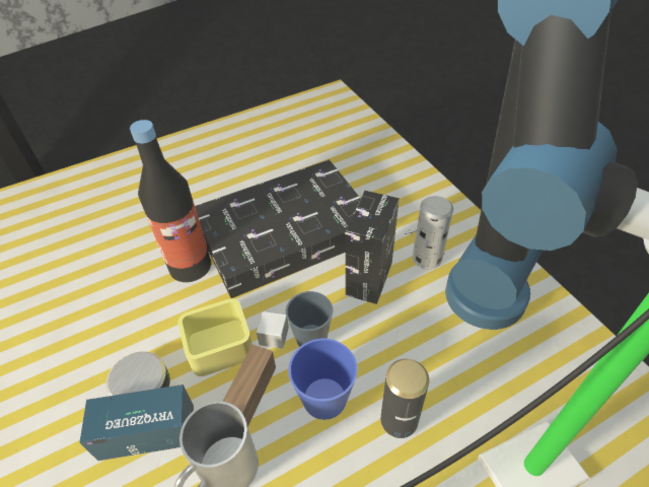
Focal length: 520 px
What's the 3D distance the can at (432, 231) to the box at (370, 246)?
[A] 131 mm [B] 273 mm
A
Please tell me the depth of the can at (432, 231) as seen from the camera.
[A] 190 mm [B] 399 mm [C] 835 mm
C
The block at (251, 381) vs the spot at pixel (244, 157), which is nearer the lens?
[A] the block at (251, 381) [B] the spot at pixel (244, 157)
A
Can you tell how far the spot at pixel (513, 311) is from the camera?
[A] 142 mm [B] 452 mm [C] 806 mm [D] 253 mm
C
